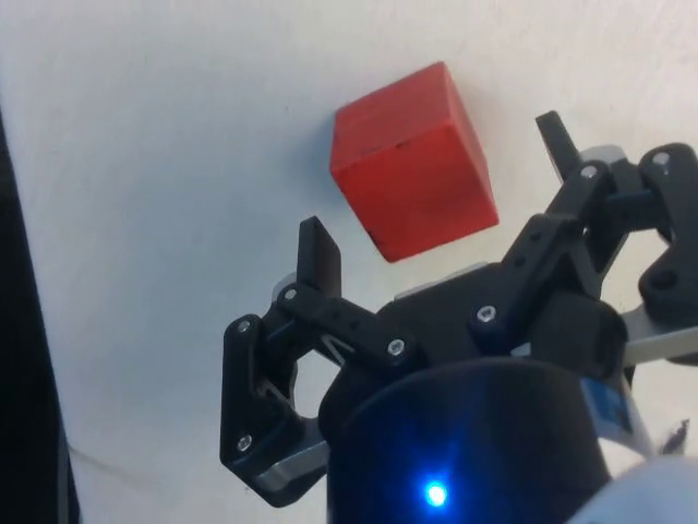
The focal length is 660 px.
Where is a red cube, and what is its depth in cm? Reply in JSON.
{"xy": [408, 166], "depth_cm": 23.8}
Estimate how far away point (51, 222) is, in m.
0.325
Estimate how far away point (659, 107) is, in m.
0.275
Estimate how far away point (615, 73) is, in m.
0.267
